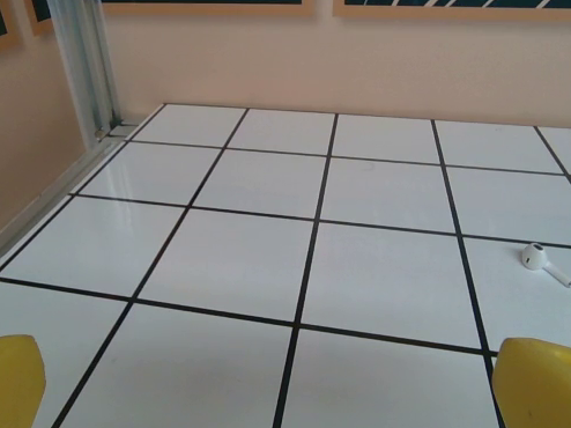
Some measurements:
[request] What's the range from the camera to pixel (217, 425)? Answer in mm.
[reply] Estimated at 211 mm.
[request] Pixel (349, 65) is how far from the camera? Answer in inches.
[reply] It's roughly 18.6 in from the lens.
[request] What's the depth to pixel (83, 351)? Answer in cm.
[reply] Somewhere near 24.2 cm.
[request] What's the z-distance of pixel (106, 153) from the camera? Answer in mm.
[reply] Its depth is about 439 mm.
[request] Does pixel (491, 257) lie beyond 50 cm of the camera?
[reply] nope
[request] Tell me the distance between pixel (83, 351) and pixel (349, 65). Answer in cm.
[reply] 36.8 cm
